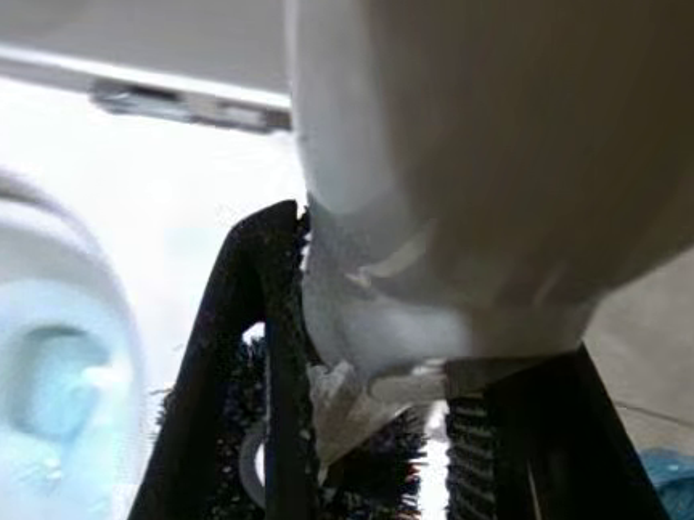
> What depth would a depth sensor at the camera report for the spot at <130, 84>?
Around 52.5 centimeters.
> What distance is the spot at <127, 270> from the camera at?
Around 52.7 centimeters.
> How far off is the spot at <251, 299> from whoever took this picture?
Around 11.2 centimeters.
